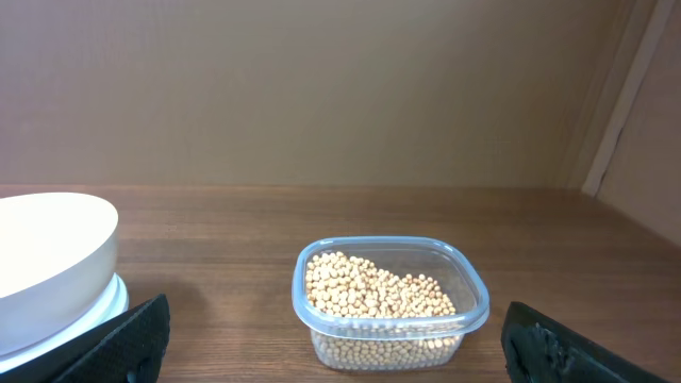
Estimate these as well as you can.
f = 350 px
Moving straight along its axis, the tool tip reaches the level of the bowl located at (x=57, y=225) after 22 centimeters.
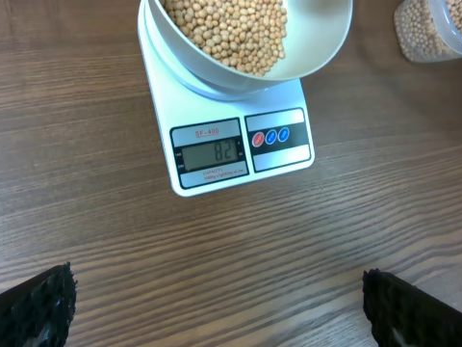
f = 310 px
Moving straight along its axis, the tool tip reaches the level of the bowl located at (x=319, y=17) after 24 centimeters.
